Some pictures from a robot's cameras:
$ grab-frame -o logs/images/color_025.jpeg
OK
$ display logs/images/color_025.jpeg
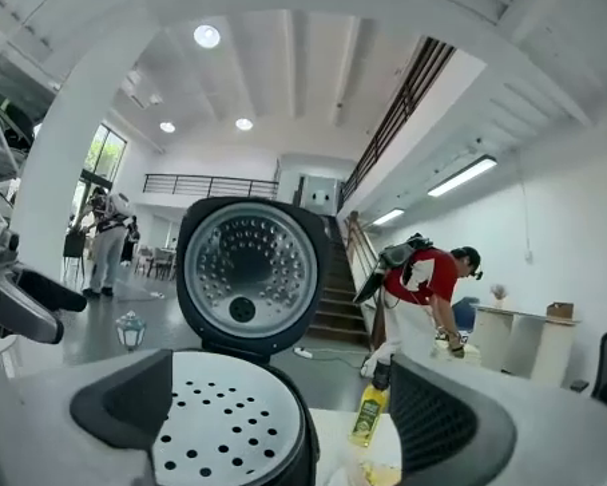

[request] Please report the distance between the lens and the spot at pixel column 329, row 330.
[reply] 2.45 m
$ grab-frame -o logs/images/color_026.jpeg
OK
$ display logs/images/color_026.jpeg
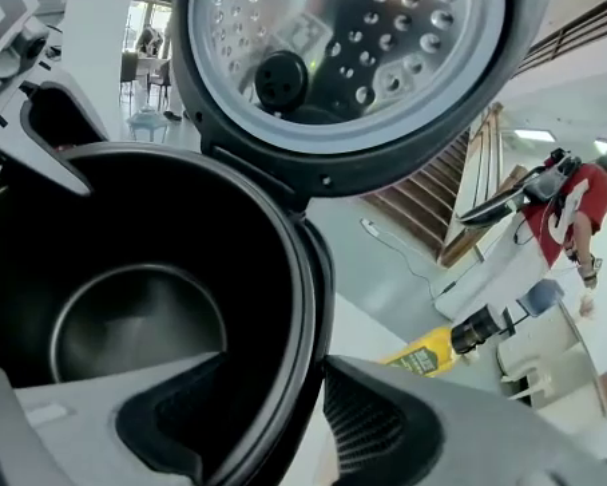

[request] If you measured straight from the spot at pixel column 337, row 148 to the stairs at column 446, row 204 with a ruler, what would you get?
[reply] 2.90 m
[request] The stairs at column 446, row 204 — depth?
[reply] 2.35 m
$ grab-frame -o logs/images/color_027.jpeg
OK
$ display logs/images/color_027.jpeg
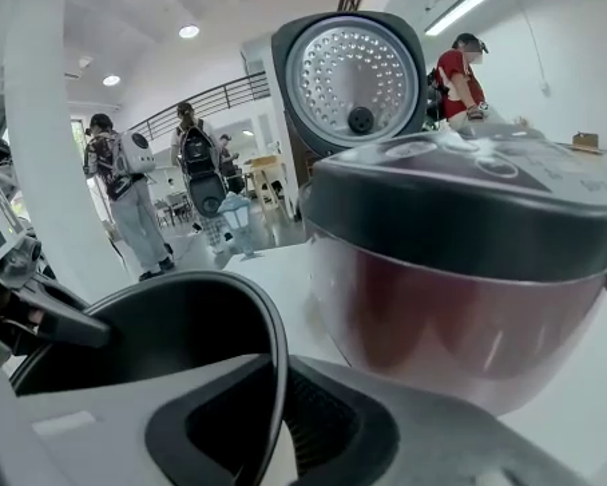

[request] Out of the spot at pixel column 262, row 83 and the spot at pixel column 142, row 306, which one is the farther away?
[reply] The spot at pixel column 262, row 83
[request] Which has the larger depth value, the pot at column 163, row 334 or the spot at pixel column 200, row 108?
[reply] The spot at pixel column 200, row 108
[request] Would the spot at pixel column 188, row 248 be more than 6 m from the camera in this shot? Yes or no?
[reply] No
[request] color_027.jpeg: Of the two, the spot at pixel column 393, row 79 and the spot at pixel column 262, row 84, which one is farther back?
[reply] The spot at pixel column 262, row 84
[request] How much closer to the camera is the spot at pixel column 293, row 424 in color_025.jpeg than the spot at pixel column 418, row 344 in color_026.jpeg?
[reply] 0.05 m
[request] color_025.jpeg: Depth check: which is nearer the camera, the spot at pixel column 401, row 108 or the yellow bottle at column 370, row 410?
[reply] The yellow bottle at column 370, row 410
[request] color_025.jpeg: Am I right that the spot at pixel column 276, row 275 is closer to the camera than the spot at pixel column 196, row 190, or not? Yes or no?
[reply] Yes
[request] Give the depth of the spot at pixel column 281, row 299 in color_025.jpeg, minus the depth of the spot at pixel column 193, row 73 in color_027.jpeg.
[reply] -4.13 m
